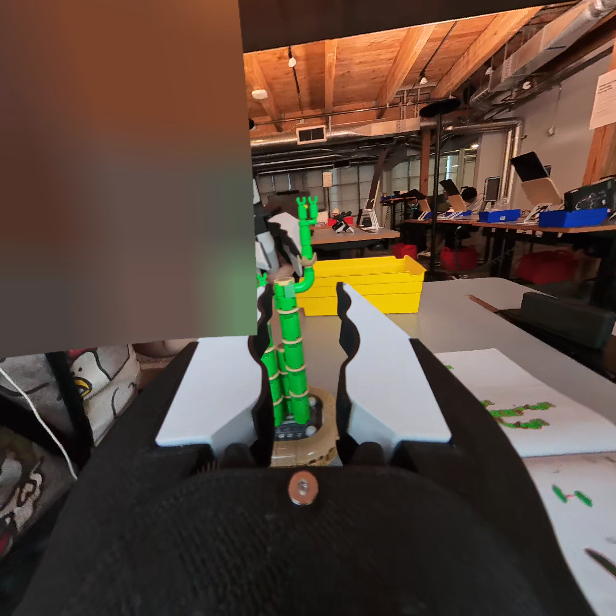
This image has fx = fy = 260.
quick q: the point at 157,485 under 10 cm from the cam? Yes
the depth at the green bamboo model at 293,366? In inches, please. 8.5 in
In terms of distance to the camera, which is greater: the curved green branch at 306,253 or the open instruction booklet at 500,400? The open instruction booklet
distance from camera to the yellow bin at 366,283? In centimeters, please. 58.1 cm
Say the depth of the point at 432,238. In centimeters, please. 316.6 cm
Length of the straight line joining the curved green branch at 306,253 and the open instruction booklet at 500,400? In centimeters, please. 30.1 cm
